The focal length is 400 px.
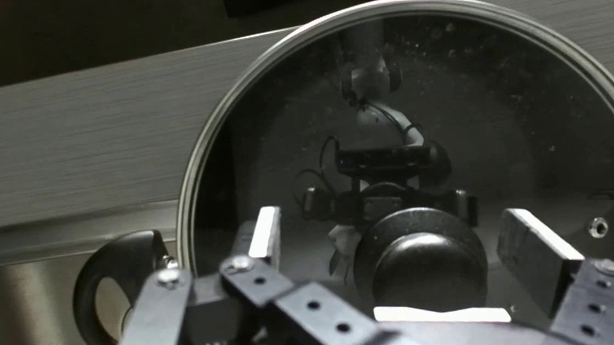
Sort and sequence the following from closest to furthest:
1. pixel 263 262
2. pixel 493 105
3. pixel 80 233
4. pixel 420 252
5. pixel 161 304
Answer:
pixel 161 304 < pixel 263 262 < pixel 420 252 < pixel 493 105 < pixel 80 233

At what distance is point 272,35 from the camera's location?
0.302 meters

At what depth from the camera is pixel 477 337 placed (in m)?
0.090

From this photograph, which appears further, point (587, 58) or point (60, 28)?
point (60, 28)

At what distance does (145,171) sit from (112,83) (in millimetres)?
73

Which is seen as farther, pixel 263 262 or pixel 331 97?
pixel 331 97

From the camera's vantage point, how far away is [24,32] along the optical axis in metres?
1.185

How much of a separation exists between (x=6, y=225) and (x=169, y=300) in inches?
13.38

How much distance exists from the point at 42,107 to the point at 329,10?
0.843 meters

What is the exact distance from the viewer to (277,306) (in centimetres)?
9.1

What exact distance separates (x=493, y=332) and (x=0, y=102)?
39.1cm

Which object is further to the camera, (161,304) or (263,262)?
(263,262)

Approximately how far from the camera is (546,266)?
129 millimetres

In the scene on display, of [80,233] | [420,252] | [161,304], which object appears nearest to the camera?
[161,304]

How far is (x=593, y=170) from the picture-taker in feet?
0.753

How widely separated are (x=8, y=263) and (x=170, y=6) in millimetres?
947

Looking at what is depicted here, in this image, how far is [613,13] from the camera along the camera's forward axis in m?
0.277

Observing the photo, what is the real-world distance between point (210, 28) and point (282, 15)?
211 mm

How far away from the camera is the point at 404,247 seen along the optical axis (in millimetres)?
168

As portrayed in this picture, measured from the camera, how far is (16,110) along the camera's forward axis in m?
0.333

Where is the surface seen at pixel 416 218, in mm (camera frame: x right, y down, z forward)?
(49, 21, 181)

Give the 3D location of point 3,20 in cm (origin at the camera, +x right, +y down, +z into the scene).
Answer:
(-88.0, -44.1, 118.8)

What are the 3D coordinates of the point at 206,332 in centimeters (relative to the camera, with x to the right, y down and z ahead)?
(-2.8, 4.4, 11.1)
